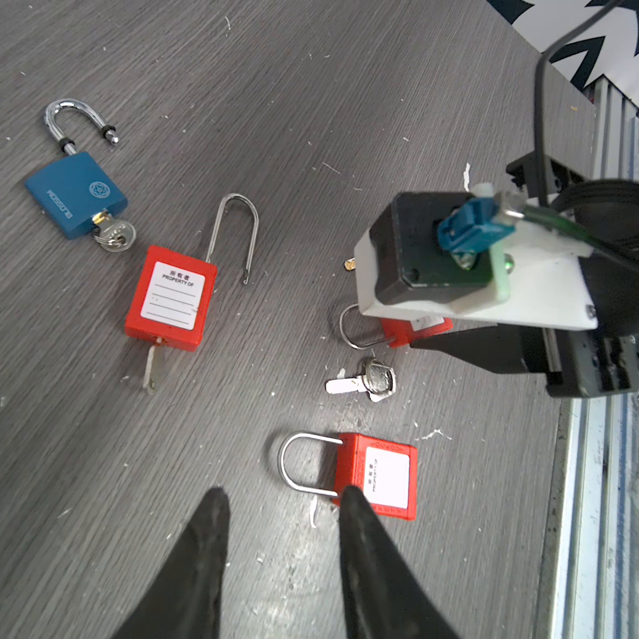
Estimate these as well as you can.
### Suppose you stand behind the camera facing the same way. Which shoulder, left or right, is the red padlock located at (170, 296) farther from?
right

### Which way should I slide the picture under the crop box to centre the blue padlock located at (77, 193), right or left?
right

